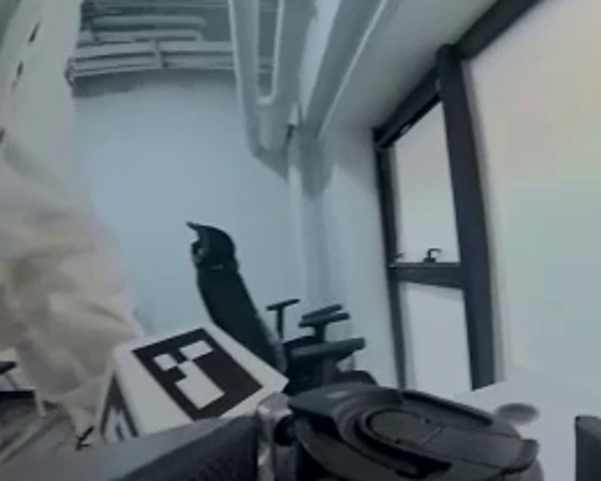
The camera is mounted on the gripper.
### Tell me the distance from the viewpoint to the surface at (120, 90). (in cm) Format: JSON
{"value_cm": 304.0}

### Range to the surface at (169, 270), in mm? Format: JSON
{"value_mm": 2973}

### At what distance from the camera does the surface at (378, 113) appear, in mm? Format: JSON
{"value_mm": 1824}

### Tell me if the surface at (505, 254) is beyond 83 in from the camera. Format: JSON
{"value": false}

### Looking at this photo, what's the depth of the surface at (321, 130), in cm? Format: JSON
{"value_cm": 239.5}

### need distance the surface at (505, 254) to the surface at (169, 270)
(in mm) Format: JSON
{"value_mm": 2650}

